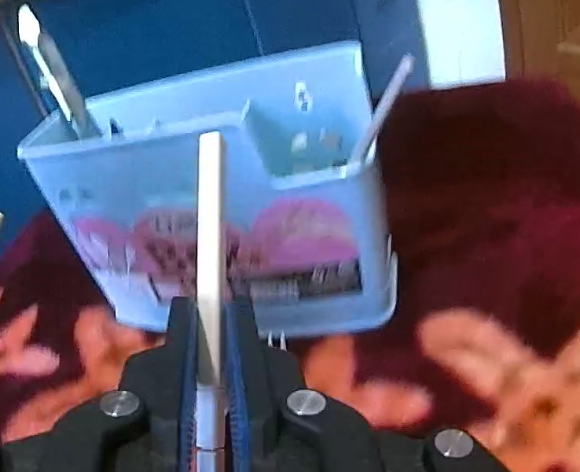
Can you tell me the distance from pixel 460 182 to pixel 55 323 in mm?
324

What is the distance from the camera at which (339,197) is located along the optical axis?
0.727ft

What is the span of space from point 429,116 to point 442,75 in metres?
1.323

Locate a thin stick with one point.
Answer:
(386, 107)

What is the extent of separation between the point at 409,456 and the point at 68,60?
2.490ft

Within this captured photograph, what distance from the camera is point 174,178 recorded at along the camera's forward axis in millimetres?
223

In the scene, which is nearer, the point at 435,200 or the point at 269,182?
the point at 269,182

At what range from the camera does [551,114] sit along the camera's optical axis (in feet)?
1.276

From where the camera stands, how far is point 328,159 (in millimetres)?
271

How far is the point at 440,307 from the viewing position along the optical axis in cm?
27.0

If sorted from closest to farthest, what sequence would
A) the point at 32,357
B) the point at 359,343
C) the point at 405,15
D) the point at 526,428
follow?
the point at 526,428
the point at 359,343
the point at 32,357
the point at 405,15

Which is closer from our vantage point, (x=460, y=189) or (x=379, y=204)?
(x=379, y=204)

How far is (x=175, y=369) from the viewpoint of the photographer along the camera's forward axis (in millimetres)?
91

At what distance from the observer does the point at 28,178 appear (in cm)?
67.2

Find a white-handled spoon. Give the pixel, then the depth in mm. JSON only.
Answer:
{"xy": [209, 239], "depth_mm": 128}

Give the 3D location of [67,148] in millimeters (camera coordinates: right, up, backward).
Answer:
(-113, 44, -225)

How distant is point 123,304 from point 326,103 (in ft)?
0.595

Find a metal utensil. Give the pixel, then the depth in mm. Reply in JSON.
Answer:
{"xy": [60, 82], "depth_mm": 266}

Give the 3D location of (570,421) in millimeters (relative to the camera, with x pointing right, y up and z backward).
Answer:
(135, -88, -188)

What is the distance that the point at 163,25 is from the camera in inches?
30.64
